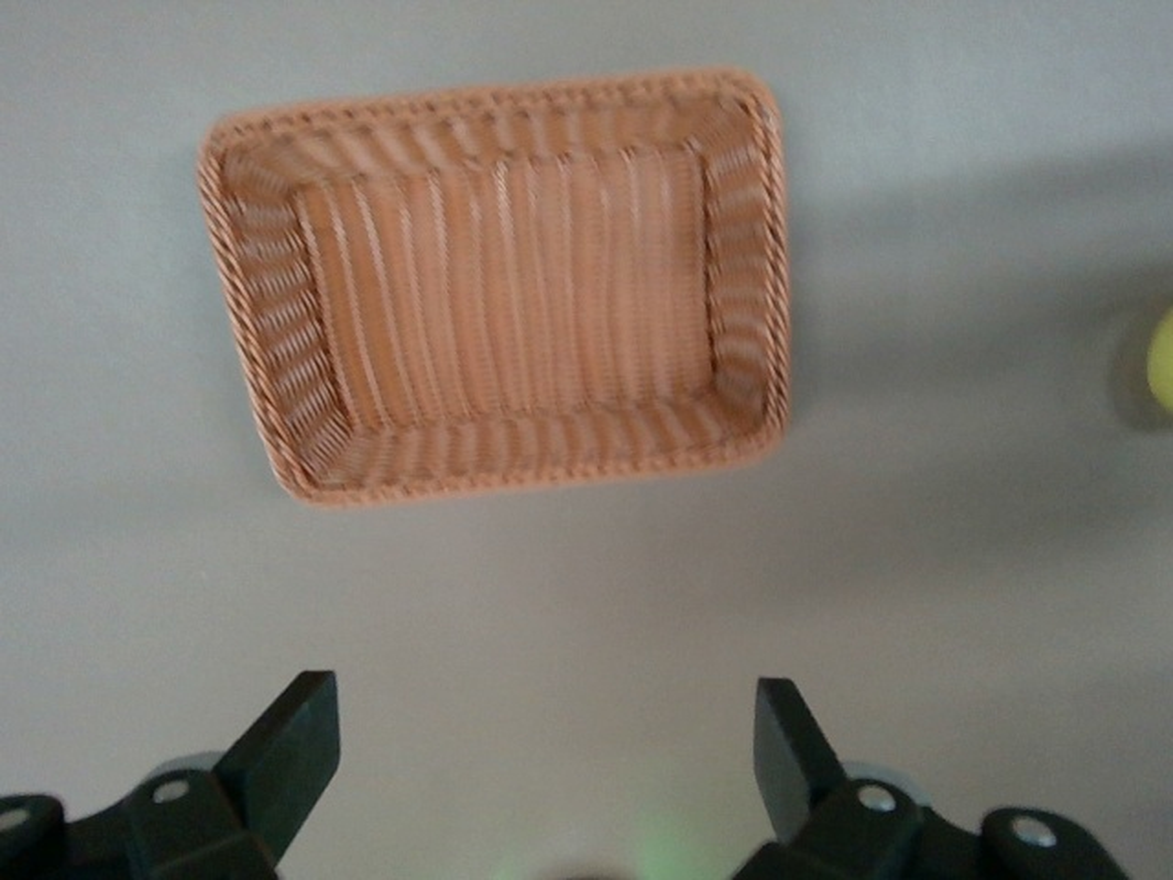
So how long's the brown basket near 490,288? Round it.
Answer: 35 cm
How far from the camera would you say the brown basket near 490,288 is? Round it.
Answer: 50 cm
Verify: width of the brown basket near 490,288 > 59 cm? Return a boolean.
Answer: false
